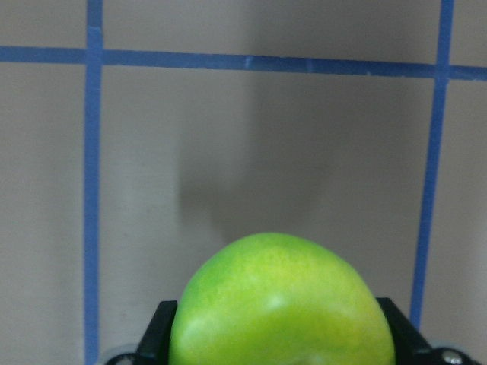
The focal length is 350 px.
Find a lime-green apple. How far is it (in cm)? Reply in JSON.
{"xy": [275, 299], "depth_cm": 12.7}
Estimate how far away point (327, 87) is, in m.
0.244
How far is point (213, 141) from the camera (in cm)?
23.9
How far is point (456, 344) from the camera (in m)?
0.278
